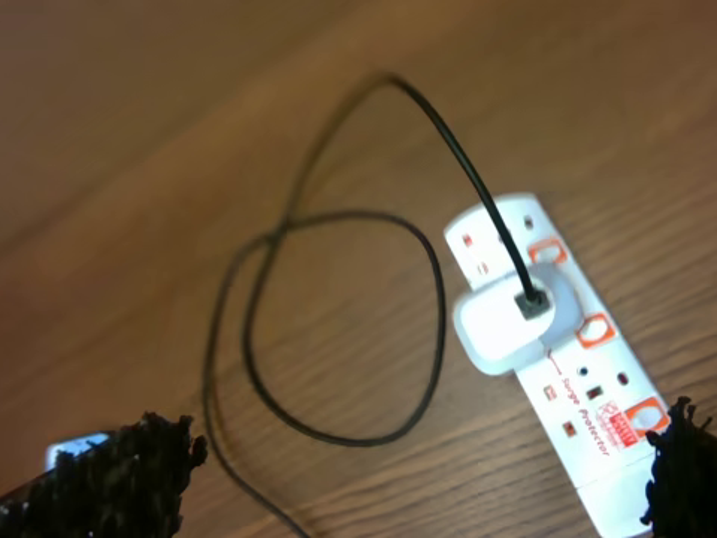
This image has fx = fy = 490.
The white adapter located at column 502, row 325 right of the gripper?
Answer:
Yes.
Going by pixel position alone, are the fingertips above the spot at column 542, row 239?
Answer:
No.
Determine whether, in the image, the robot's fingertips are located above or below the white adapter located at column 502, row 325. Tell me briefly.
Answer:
The robot's fingertips appear below the white adapter located at column 502, row 325 in the image.
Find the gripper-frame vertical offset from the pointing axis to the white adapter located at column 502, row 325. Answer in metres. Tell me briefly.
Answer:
Move the gripper 0.071 meters down.
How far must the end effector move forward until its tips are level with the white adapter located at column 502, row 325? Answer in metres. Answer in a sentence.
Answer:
In the pointing direction, the distance still to close between the jaws and the white adapter located at column 502, row 325 is 0.161 meters.
